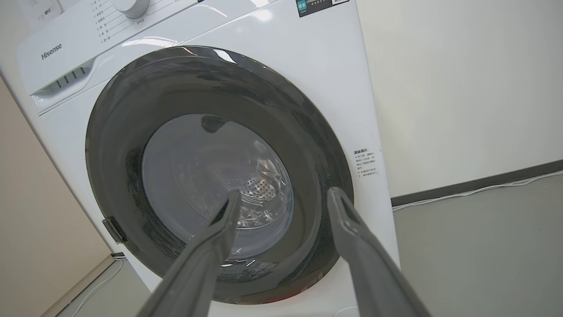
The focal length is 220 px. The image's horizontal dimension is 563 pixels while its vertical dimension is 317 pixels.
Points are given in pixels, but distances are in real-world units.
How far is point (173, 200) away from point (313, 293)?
36.1cm

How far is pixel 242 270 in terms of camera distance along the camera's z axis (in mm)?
439

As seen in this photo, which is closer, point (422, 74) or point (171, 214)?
point (171, 214)

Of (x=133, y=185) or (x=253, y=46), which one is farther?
(x=133, y=185)

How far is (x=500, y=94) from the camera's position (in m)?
0.774

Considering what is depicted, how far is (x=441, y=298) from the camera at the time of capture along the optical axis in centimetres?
55.7

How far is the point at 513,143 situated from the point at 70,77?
1.396 meters

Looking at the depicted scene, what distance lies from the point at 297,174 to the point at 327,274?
0.775 ft

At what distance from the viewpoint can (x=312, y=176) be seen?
1.102 ft

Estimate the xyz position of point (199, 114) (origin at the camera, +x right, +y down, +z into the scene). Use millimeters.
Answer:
(-134, -100, 348)

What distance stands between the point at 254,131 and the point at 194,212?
241 millimetres

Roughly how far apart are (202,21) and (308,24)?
0.152m

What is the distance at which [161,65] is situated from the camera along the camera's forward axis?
0.300 meters

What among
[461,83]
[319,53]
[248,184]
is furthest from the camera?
[461,83]

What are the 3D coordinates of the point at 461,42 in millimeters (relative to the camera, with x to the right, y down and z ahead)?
(623, -465, 722)

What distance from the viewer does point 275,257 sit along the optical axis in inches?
16.37

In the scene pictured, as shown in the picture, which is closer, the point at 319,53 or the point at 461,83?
the point at 319,53

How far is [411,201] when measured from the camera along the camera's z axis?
97.2 cm

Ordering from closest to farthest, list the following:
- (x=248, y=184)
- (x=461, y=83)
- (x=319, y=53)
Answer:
(x=319, y=53) < (x=248, y=184) < (x=461, y=83)

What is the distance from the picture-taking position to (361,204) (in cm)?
37.1

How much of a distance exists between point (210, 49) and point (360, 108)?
0.225m

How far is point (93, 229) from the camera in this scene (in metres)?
1.218

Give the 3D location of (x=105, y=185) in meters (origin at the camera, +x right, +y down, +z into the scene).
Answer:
(-0.346, 0.018, 0.415)
